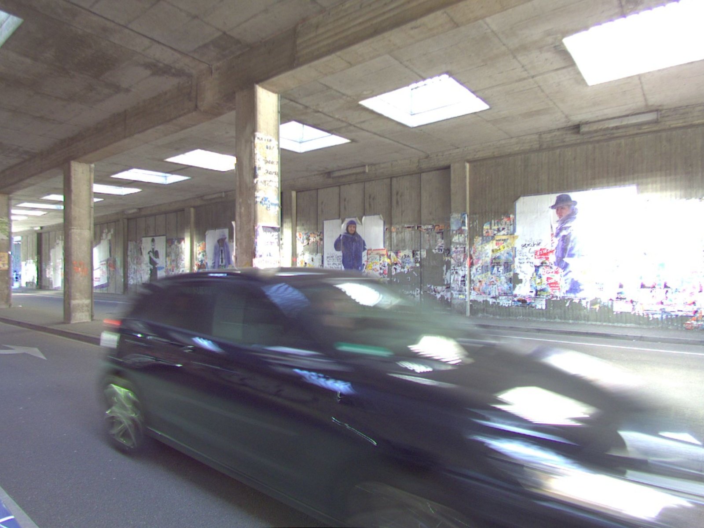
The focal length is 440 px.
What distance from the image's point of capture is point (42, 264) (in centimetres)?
3434

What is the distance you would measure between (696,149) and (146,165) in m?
14.8

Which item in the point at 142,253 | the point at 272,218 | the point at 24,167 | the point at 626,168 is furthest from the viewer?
the point at 142,253

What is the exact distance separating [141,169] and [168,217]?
909 centimetres

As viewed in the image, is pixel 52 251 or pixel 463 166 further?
pixel 52 251

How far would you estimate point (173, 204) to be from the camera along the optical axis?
2228 centimetres

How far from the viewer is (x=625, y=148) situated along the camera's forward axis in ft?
36.4

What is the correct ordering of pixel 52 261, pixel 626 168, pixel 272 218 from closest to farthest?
pixel 272 218, pixel 626 168, pixel 52 261

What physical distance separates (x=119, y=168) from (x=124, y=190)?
20.3 ft

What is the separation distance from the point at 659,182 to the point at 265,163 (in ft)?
30.6

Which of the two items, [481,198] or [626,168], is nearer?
[626,168]

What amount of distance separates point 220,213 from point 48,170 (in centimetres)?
888

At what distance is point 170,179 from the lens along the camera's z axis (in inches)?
682

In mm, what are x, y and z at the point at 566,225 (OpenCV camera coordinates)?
(5503, -955, 11822)

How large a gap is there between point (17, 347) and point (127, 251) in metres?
19.3

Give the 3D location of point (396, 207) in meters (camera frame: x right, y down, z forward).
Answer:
(1.47, -1.84, 14.83)

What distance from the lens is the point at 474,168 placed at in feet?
43.4

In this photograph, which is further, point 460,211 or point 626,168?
point 460,211

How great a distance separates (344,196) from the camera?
52.8ft

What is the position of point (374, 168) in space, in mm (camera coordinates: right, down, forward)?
(747, -3141, 14990)

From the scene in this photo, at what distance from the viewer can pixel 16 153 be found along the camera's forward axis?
39.6 ft

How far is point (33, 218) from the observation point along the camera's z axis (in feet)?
88.3

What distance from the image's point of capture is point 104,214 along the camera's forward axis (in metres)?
26.0
